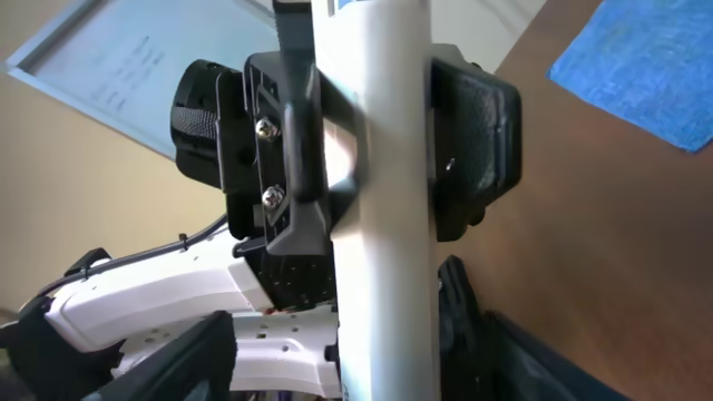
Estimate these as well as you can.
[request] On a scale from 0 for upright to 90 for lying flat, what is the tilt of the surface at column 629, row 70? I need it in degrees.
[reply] 90°
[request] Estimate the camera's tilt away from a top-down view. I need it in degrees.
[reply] 79°
